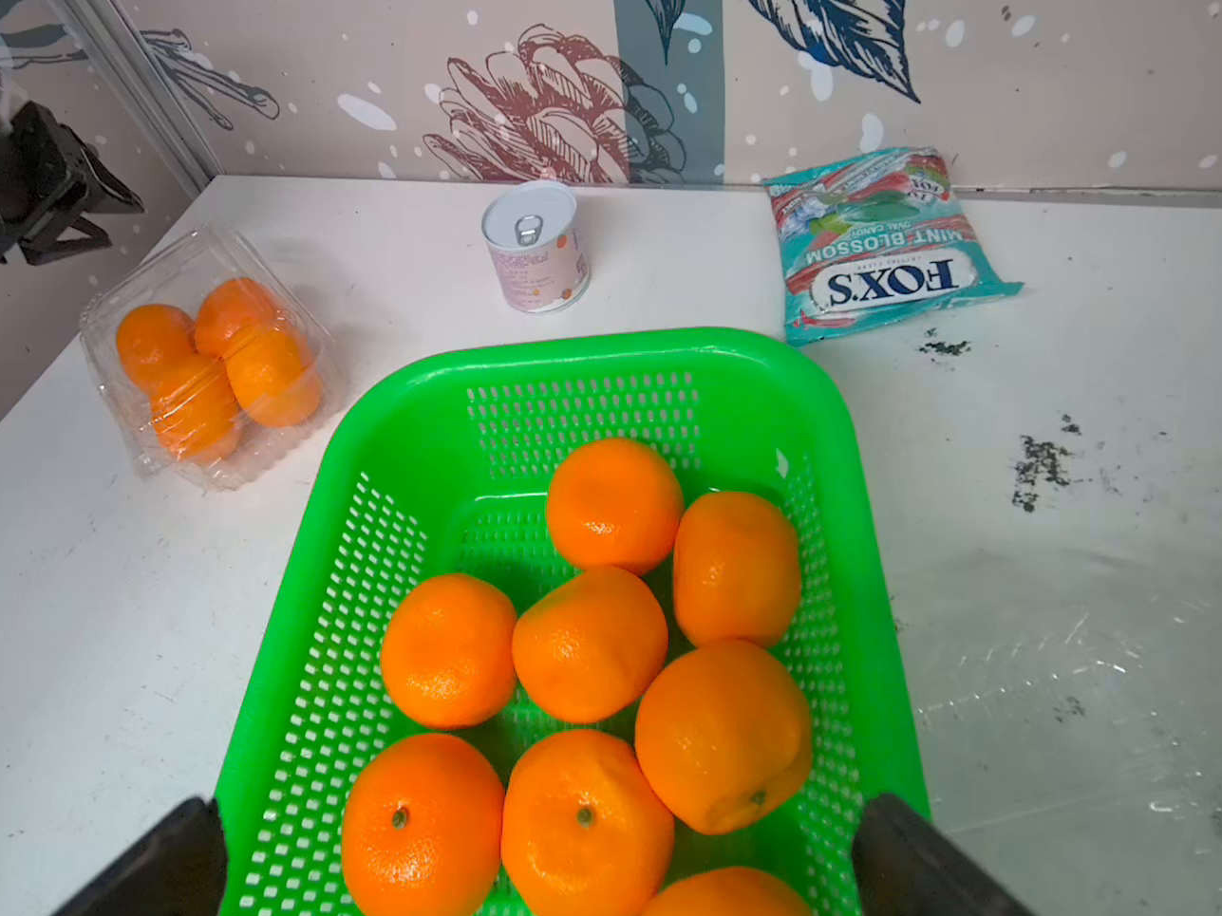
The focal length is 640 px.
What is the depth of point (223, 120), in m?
0.738
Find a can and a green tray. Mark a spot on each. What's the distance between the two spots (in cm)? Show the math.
Can: at (527, 223), depth ≈ 48.0 cm
Green tray: at (451, 444), depth ≈ 38.8 cm
Difference in the image plane ≈ 16.4 cm
Depth difference = 48.0 - 38.8 = 9.2 cm
Distance = √(difference in the image plane² + depth difference²) = √(16.4² + 9.2²) = 18.8 cm
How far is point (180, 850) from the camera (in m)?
0.085
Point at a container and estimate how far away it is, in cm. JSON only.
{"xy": [261, 393], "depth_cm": 45.6}
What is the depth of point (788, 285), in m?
0.446
